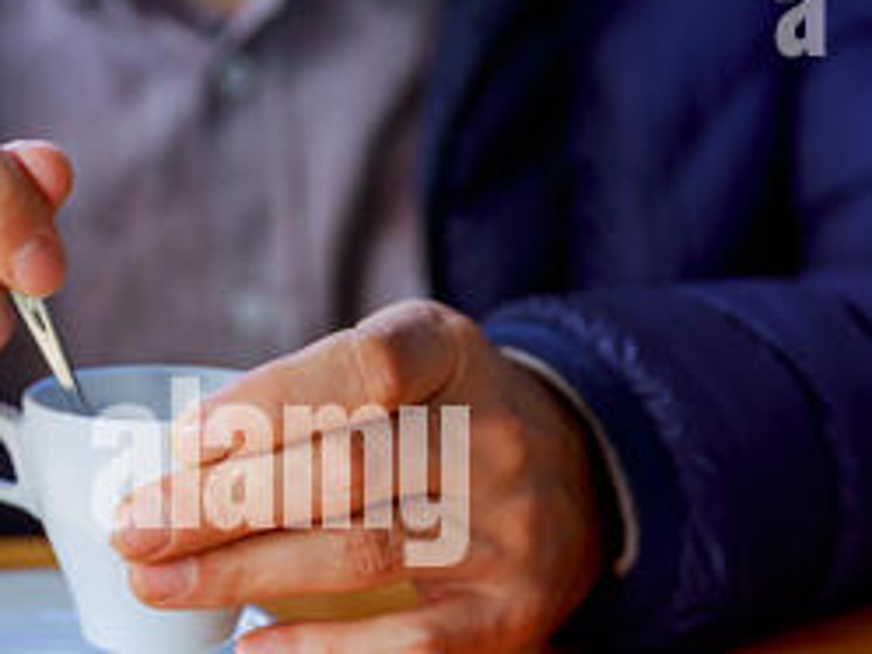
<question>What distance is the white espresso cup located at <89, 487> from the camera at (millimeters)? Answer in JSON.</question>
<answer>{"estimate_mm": 581}</answer>
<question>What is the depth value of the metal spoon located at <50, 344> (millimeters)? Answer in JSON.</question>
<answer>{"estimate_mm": 597}</answer>
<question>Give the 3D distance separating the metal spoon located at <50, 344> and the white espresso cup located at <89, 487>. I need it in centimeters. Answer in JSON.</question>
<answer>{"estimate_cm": 4.2}</answer>
